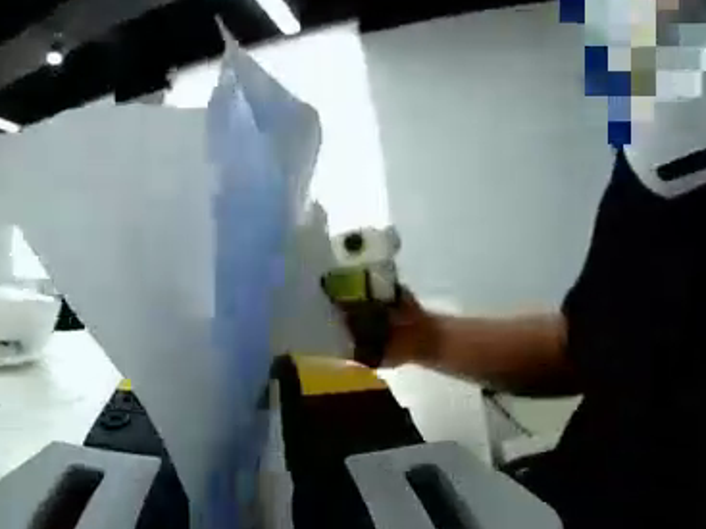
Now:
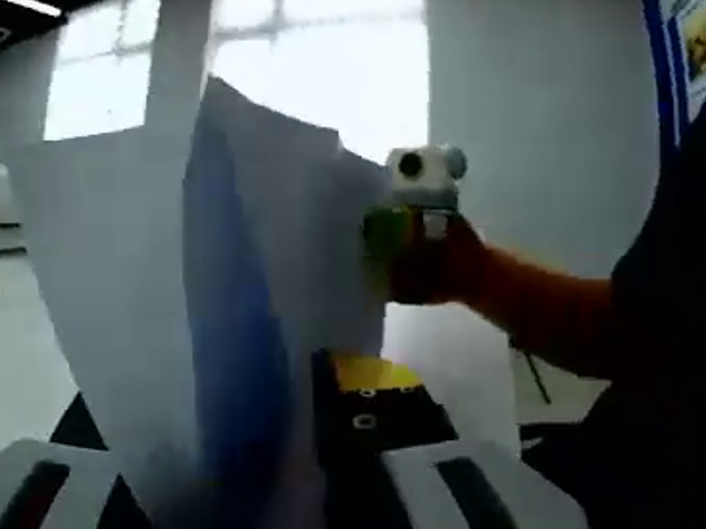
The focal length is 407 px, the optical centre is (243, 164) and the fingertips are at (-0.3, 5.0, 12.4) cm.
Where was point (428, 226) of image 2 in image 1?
[375, 287]
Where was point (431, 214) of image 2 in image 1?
[378, 276]
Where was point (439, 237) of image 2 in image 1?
[387, 299]
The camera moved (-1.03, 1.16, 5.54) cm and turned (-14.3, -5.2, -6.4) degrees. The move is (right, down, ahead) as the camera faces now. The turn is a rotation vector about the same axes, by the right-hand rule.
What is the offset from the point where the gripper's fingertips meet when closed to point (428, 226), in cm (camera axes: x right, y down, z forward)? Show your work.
In image 1: (375, 287)
Lens distortion: too large to triangulate
Estimated depth ≈ 31.0 cm
Right of the camera ≈ 15.3 cm
Down from the camera ≈ 5.1 cm
Offset = (right, down, depth) − fingertips = (15.3, 5.1, 31.0) − (-0.3, 5.0, 12.4) = (15.6, 0.1, 18.6) cm
Between the fingers? no
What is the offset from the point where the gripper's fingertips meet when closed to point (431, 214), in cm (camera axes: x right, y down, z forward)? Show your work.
In image 1: (378, 276)
Lens distortion: too large to triangulate
Estimated depth ≈ 32.4 cm
Right of the camera ≈ 16.3 cm
Down from the camera ≈ 4.4 cm
Offset = (right, down, depth) − fingertips = (16.3, 4.4, 32.4) − (-0.3, 5.0, 12.4) = (16.6, -0.6, 20.0) cm
Between the fingers? no
